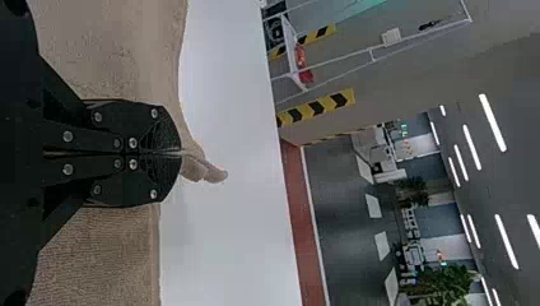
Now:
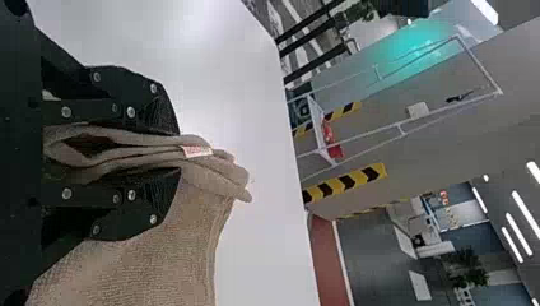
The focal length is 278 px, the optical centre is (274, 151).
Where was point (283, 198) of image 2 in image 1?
[256, 97]
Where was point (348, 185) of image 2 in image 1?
[317, 111]
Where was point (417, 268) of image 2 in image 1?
[372, 191]
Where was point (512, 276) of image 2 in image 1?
[449, 197]
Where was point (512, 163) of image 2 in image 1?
[466, 94]
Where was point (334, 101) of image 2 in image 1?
[308, 23]
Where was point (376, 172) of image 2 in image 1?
[344, 99]
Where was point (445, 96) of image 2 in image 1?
[418, 23]
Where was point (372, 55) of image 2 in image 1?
out of view
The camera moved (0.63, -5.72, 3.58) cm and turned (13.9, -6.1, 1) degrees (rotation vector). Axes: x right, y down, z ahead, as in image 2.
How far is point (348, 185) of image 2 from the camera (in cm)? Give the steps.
Match in image 1: (317, 111)
Lens distortion: small
Without the rotation = (317, 111) rotated by (-13.9, 6.1, -1) degrees = (348, 178)
Parallax in y = 178 − 185 = -7 px, too small to triangulate
Depth by eye ≈ 216.9 cm
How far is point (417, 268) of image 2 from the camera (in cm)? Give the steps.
Match in image 1: (372, 191)
Lens distortion: small
Without the rotation = (372, 191) rotated by (-13.9, 6.1, -1) degrees = (417, 265)
Parallax in y = 265 − 268 = -3 px, too small to triangulate
Depth by eye ≈ 661.2 cm
